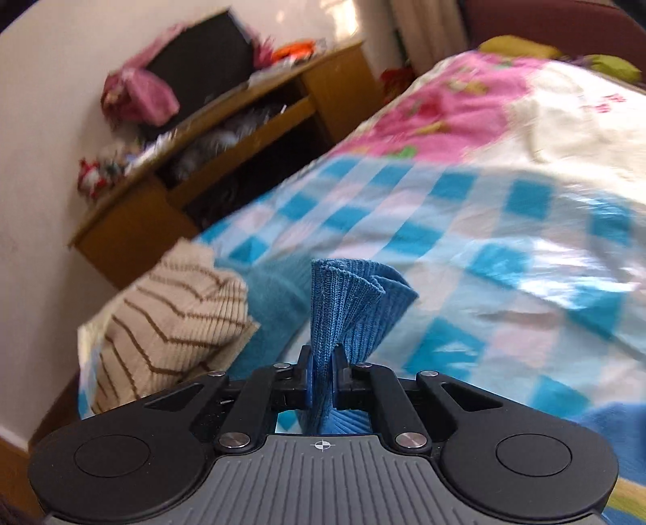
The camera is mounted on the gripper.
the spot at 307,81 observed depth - 95 cm
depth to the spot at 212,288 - 30 cm
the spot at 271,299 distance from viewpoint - 32 cm
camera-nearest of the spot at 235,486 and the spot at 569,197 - the spot at 235,486
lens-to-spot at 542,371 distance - 19 cm
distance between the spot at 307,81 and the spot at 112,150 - 85 cm
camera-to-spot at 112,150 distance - 94 cm
